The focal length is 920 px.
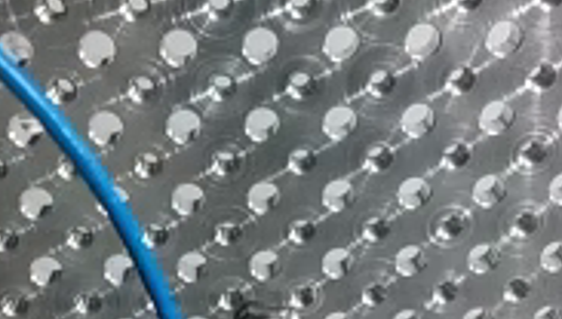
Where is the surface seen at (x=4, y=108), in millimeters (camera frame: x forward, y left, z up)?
(234, 69, 13)

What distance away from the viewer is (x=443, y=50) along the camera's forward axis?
234 millimetres

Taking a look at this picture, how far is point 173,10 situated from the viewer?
0.228 meters

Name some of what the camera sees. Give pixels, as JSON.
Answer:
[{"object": "blue cable", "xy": [72, 154]}]

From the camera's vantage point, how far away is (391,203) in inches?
9.73

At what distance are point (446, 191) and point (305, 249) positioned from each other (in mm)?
41

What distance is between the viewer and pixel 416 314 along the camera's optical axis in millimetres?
259

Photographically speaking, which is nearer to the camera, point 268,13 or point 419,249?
point 268,13

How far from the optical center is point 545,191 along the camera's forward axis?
248mm

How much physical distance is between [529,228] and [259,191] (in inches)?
2.92

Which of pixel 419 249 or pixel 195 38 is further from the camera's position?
pixel 419 249

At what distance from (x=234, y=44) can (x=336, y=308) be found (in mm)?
79

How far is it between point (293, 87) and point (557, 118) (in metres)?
0.068

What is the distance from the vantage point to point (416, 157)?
0.797ft

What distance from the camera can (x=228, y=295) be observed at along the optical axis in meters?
0.255

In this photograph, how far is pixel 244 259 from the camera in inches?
9.86

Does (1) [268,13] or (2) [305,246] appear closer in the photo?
(1) [268,13]

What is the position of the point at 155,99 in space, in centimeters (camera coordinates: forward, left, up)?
(23.5, 3.2, 1.5)
